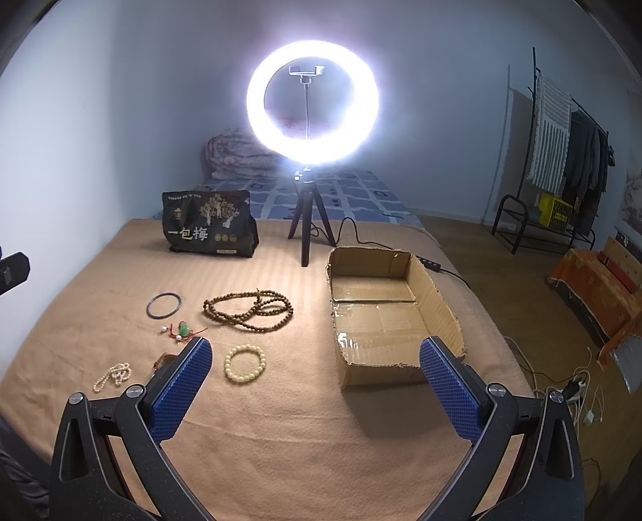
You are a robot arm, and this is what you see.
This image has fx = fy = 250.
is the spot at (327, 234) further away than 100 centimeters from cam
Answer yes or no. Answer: No
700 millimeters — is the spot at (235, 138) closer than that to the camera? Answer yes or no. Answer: No
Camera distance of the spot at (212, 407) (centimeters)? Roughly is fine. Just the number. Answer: 24
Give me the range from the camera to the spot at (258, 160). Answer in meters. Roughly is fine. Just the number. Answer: 1.17
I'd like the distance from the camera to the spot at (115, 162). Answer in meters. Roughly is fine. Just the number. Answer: 0.53
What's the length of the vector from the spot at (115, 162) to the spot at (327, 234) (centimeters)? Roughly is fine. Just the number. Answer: 70
